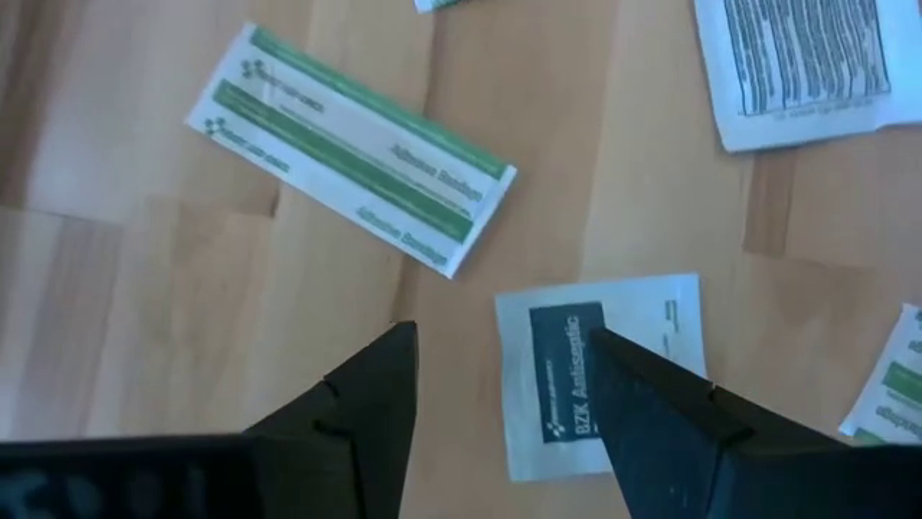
Question: Splitting the picture with one vertical line so the square packet at x=558, y=378 and the strip land on different sides, which side gets the square packet at x=558, y=378: right or left?
Answer: right

Question: If this picture were rotated 180 degrees, would the strip end up to the left or right of the square packet at x=558, y=378?
Answer: right

